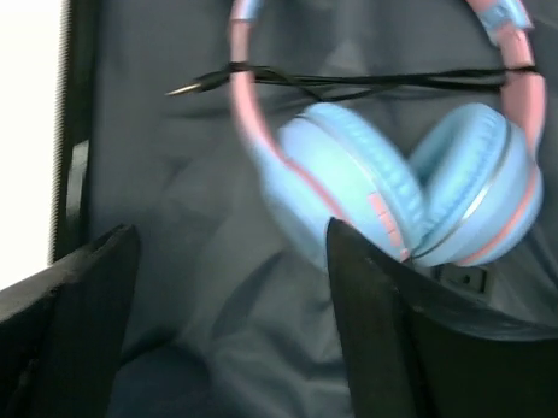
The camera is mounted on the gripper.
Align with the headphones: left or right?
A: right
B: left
A

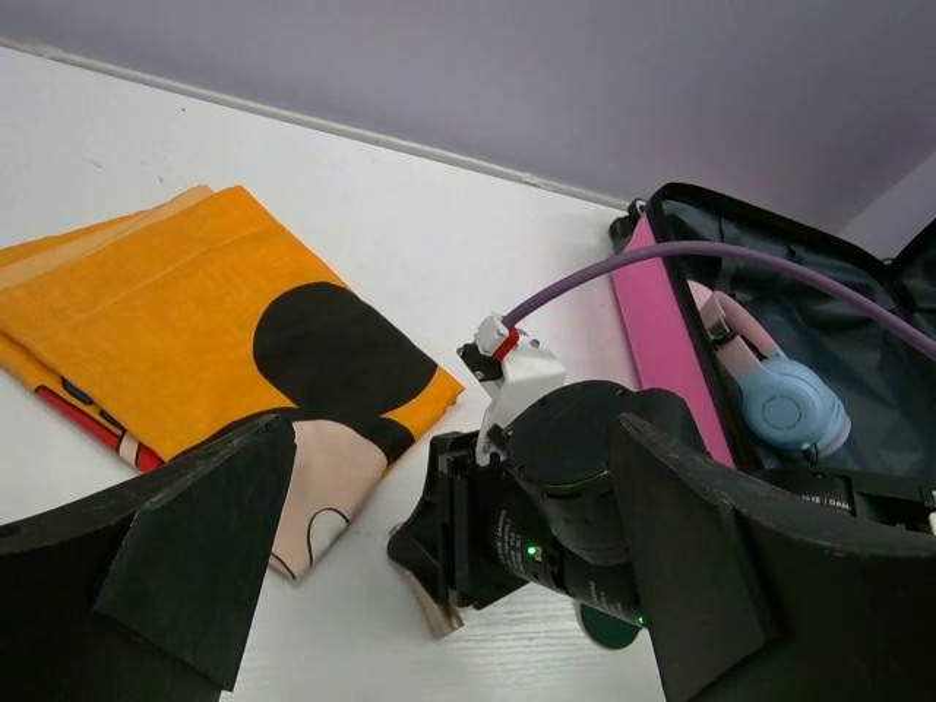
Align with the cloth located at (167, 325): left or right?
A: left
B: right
A

